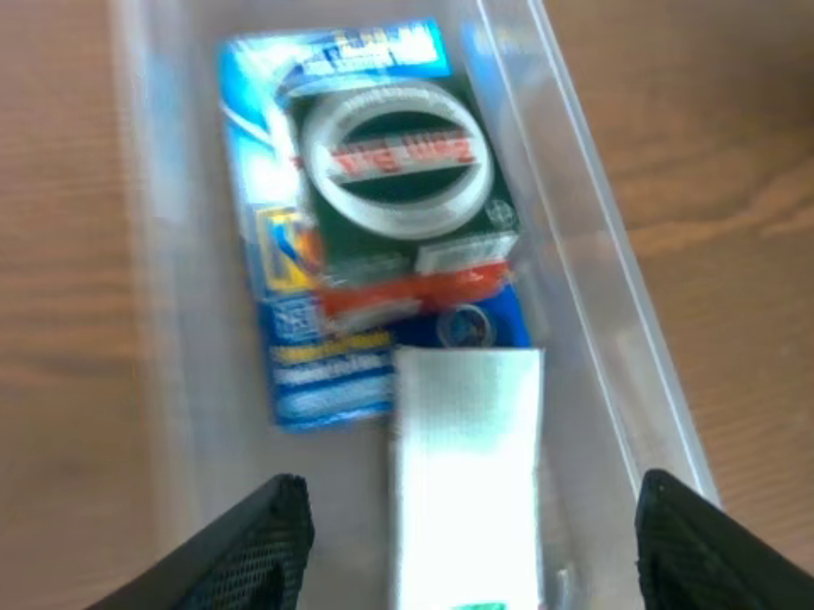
Which of the image's two halves, left or right, should you print if you want the part of the container at 616,415 out of the print?
left
To fix the centring error on the container at 616,415, should the camera be rotated left or right?
right
